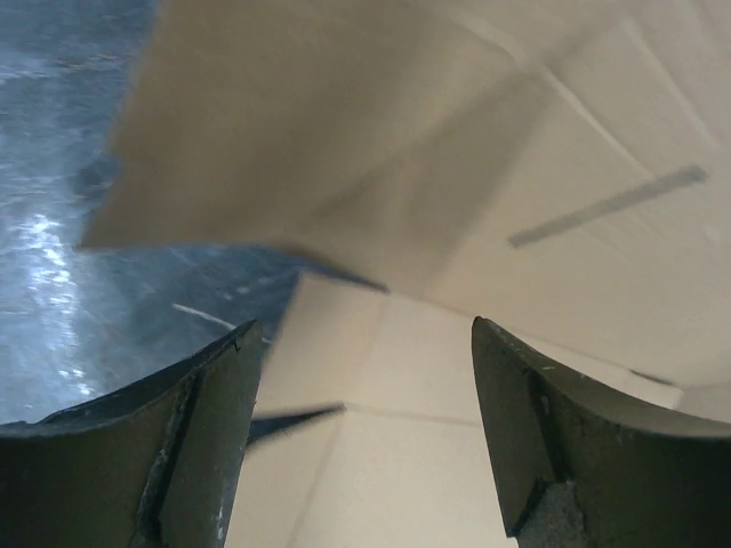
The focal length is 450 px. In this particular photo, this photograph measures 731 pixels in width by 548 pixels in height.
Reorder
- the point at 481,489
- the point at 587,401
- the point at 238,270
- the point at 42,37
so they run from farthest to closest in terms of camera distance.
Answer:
the point at 481,489 > the point at 238,270 > the point at 42,37 > the point at 587,401

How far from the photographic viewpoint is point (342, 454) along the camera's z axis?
0.757 feet

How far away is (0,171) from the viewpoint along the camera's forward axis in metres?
0.148

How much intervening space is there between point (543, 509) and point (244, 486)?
15.4 cm

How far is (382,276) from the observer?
22.6 cm

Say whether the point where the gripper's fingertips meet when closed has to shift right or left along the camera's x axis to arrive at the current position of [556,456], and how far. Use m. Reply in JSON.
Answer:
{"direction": "right", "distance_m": 0.036}

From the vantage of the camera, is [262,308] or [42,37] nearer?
[42,37]

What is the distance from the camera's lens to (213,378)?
3.95 inches

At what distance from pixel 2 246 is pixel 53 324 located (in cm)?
3.2

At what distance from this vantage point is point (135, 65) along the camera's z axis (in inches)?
6.25

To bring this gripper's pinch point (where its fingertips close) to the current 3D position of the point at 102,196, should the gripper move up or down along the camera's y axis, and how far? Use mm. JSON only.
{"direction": "up", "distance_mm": 48}

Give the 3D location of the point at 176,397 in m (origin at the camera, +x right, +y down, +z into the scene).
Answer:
(-0.037, 0.023, 0.085)

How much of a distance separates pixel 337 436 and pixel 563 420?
167 millimetres

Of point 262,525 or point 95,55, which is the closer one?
point 95,55

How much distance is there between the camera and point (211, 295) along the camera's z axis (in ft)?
0.619

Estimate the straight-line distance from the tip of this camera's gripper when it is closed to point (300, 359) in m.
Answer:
0.060

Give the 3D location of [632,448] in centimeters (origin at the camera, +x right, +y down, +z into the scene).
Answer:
(3.4, 2.2, 5.7)

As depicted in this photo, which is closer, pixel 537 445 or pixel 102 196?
pixel 537 445

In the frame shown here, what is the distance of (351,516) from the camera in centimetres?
24.3

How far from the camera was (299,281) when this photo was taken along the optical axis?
0.205m

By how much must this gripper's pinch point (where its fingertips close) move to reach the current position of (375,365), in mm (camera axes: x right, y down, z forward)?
(4, 27, 79)

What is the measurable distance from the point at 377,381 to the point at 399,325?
31 millimetres

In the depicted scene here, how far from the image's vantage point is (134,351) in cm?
17.9

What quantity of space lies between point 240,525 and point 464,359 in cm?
14.3

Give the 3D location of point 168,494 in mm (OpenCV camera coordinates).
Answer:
(-36, 39, 78)

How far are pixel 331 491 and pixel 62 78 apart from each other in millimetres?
215

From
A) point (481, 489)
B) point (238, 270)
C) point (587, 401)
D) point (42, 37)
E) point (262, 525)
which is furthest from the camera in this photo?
point (481, 489)
